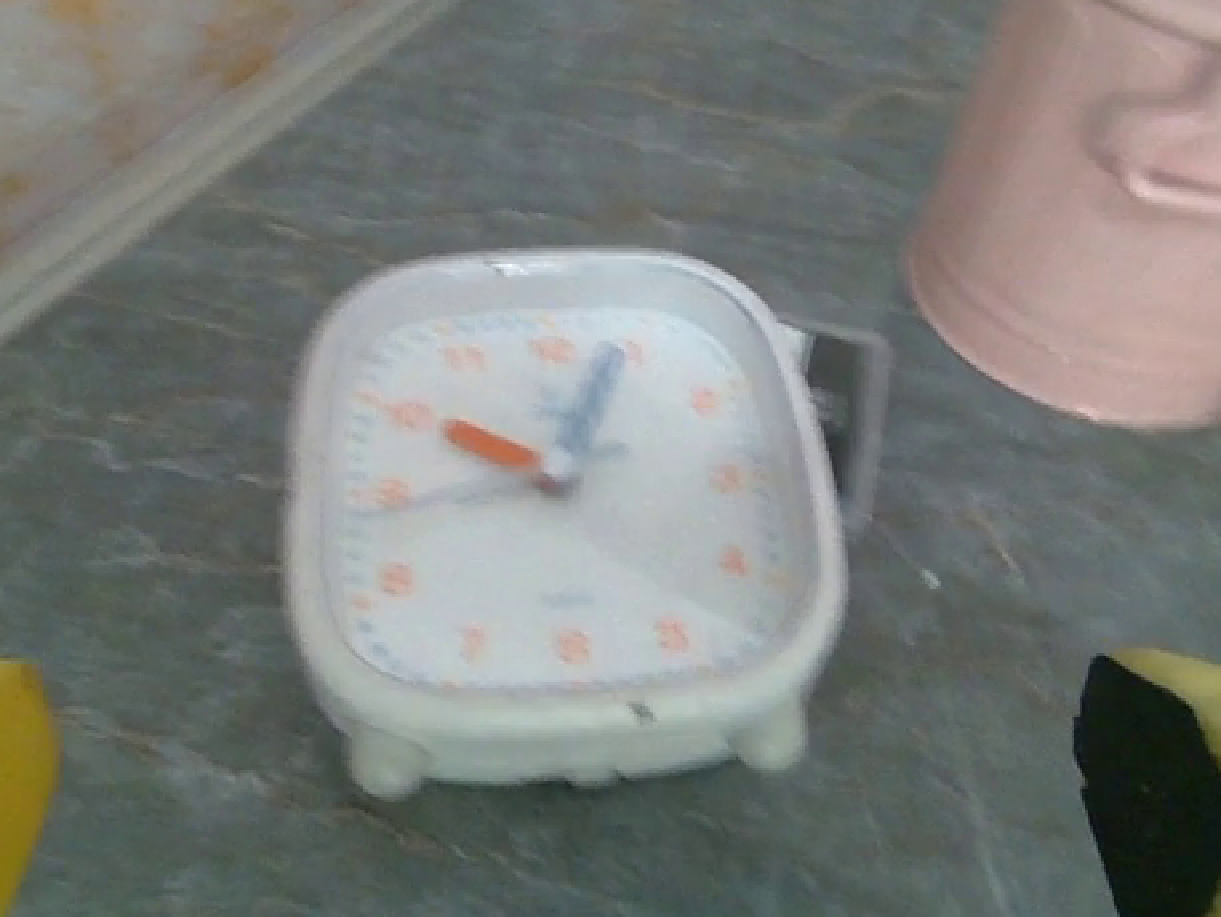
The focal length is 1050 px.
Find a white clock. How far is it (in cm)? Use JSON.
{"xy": [561, 510], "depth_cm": 17.8}
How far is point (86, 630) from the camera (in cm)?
19.7
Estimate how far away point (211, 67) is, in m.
0.402
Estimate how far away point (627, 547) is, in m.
0.173
